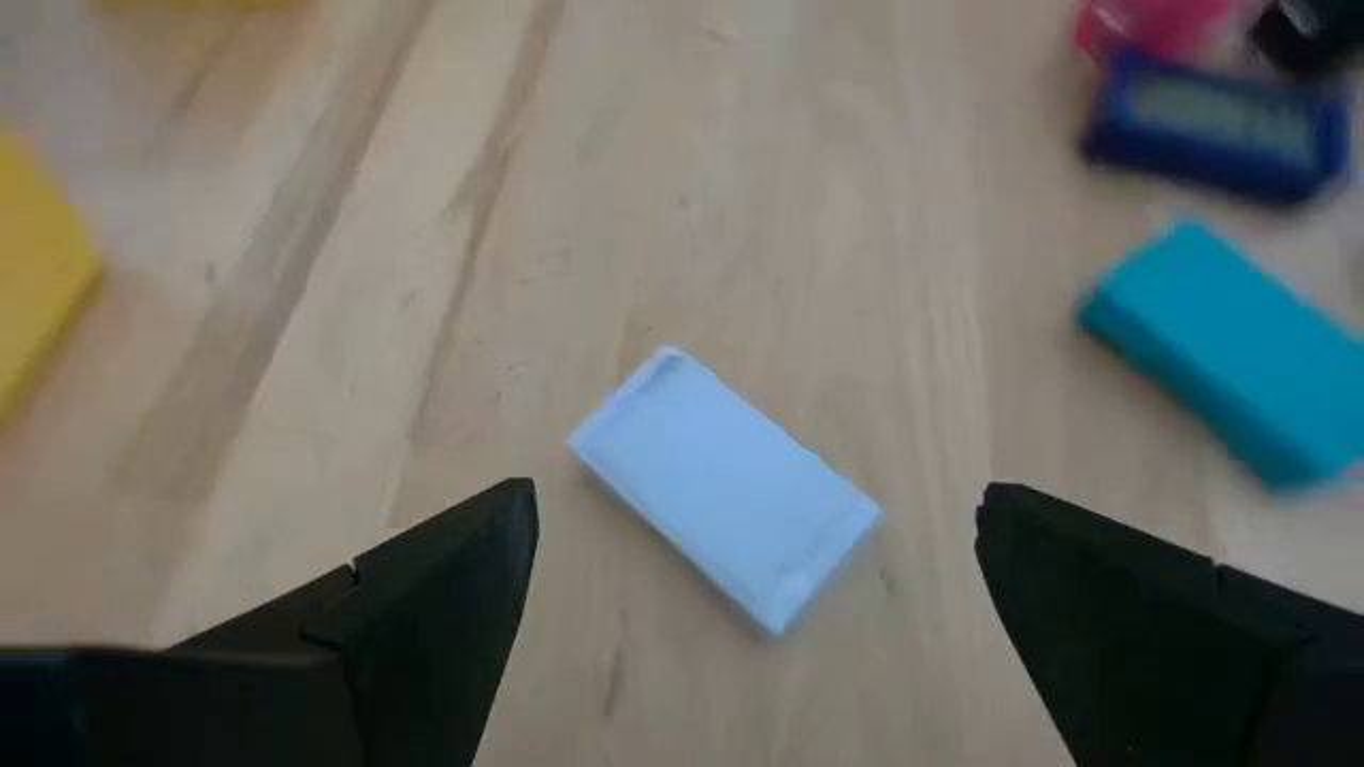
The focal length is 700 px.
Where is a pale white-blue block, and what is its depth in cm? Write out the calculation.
Position in the image: (740, 497)
Opposite edges: (616, 392), (830, 575)
Size in pixels = √((830 − 616)² + (575 − 392)²) = 282 px
Actual size ≈ 6.6 cm
Distance from the camera = focal length × actual size ÷ size in pixels = 700 × 6.6 ÷ 282 = 16.4 cm
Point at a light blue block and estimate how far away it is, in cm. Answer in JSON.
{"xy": [1258, 361], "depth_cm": 15.8}
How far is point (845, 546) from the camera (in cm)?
15.4
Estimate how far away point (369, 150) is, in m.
0.224
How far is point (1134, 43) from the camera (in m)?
0.204
